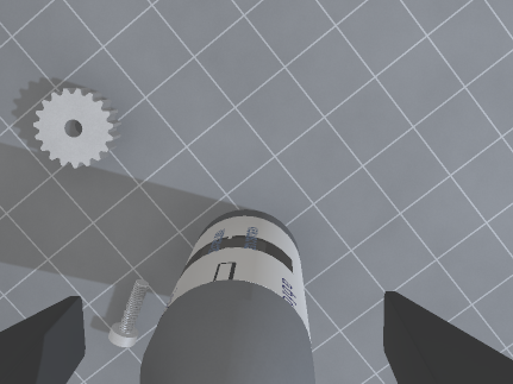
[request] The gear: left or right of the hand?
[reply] left
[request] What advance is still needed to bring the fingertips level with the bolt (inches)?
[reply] 6.0 inches
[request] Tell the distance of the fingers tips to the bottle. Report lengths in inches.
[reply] 1.3 inches
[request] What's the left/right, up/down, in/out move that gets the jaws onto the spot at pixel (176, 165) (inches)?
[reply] left 1.6 inches / up 0.7 inches / forward 6.4 inches
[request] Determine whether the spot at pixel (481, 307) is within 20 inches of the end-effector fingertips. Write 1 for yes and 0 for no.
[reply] 1
